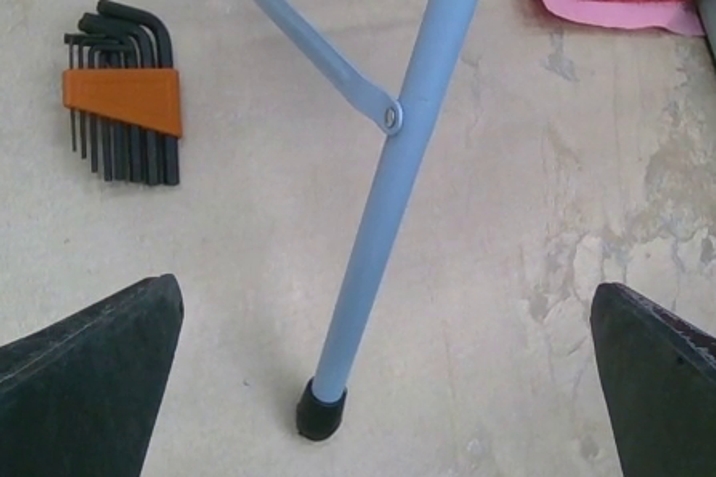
I need the distance from the fingertips to the leg @ x=369, y=240. 8.8 centimetres
